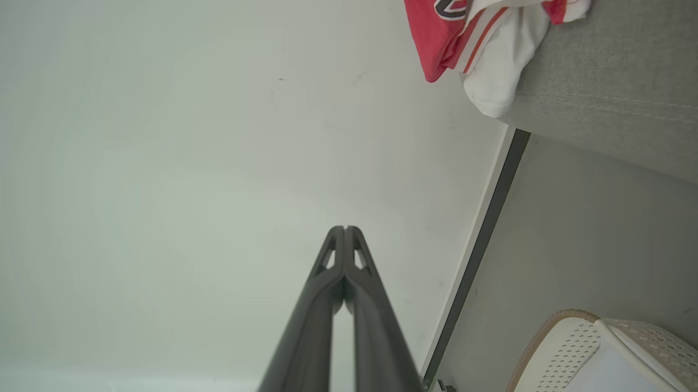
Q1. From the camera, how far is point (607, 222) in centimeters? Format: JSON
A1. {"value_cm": 45.2}

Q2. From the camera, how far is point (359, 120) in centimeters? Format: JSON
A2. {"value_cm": 60.0}

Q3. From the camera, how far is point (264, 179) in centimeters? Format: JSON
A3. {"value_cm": 64.9}

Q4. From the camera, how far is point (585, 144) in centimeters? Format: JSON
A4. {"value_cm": 22.8}

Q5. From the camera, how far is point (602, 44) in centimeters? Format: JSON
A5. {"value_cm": 15.2}

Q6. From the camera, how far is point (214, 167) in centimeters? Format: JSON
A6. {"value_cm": 62.8}

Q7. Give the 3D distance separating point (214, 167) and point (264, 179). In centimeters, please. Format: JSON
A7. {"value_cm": 11.6}

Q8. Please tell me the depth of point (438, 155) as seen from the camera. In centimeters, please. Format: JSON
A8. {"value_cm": 65.0}

